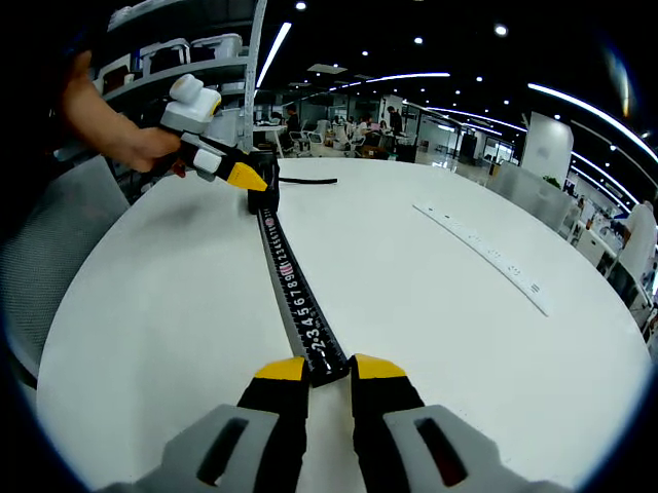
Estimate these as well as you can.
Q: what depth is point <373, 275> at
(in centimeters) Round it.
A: around 21 centimeters
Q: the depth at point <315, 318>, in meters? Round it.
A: around 0.14 meters
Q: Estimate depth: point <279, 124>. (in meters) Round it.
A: around 4.19 meters
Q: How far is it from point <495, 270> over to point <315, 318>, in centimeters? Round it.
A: around 25 centimeters
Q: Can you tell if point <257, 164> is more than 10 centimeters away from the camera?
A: yes
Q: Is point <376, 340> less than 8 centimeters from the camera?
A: no
